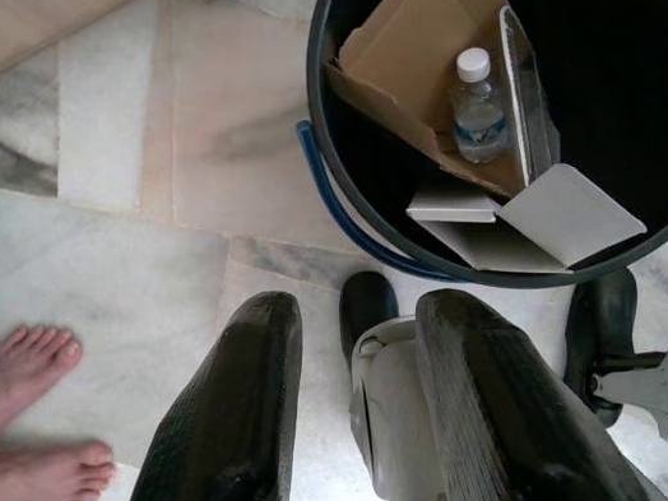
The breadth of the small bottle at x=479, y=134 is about 4.6cm.
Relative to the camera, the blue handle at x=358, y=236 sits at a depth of 45.3cm.
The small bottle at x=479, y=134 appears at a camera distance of 54.8cm.
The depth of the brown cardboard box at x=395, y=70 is 45.7cm.
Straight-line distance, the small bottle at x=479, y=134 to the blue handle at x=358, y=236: 20.0cm.
